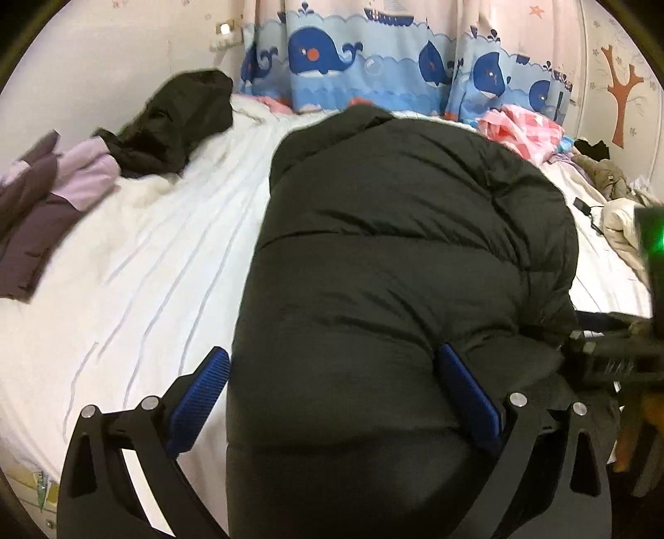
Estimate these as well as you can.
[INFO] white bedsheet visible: YES.
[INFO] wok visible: NO.
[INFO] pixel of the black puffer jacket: 399,257
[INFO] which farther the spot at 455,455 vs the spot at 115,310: The spot at 115,310.
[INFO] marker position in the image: Not in the image.
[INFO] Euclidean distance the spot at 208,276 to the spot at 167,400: 23.4 cm.
